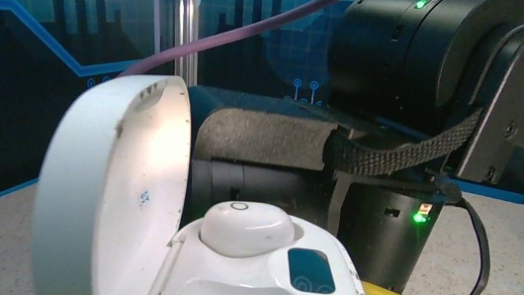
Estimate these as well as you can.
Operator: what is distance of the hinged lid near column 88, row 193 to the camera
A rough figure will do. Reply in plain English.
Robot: 5 centimetres.
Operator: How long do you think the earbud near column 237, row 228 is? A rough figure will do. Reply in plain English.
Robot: Around 2 centimetres long.
